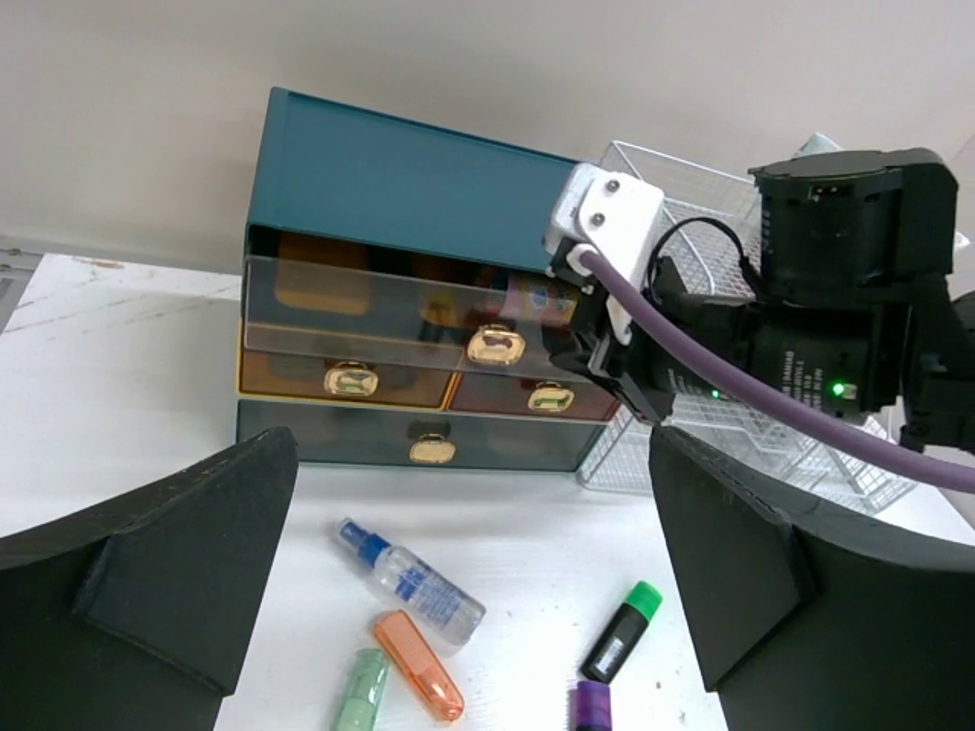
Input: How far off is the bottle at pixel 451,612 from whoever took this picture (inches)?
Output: about 17.6 inches
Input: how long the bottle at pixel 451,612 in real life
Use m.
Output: about 0.130 meters
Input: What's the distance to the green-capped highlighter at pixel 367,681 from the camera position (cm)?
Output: about 39.8 centimeters
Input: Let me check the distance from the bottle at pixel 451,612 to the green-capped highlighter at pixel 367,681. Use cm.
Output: about 7.7 centimeters
